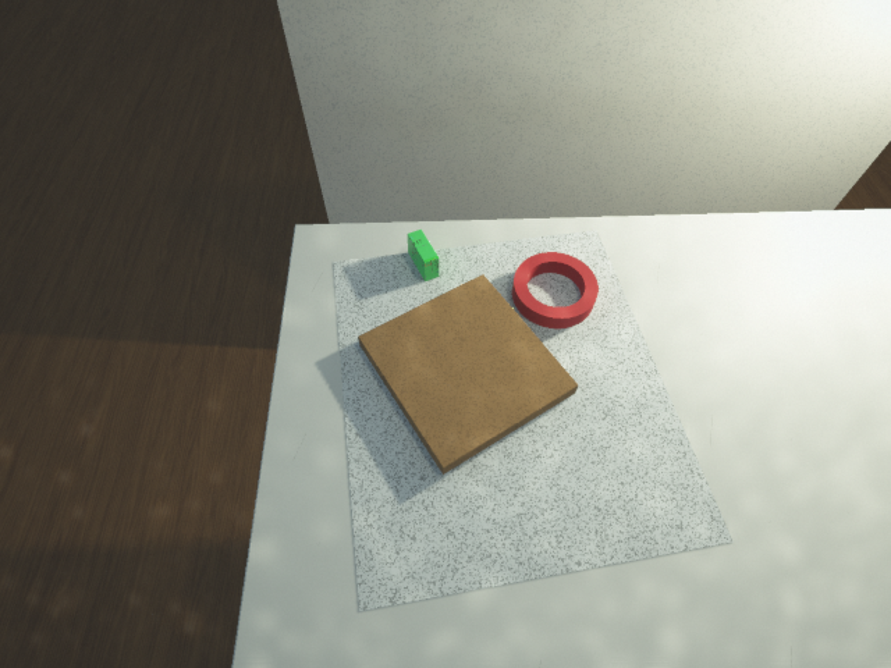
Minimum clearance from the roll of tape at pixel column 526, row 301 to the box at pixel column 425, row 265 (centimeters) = 10.1 cm
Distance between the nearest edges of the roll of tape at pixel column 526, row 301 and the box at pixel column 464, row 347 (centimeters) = 1.5 cm
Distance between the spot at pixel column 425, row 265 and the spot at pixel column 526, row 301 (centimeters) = 14.0 cm
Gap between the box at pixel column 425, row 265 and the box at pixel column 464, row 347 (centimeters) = 4.1 cm
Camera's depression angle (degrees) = 57 deg
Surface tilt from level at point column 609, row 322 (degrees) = 0 deg
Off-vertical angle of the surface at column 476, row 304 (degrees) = 90 deg
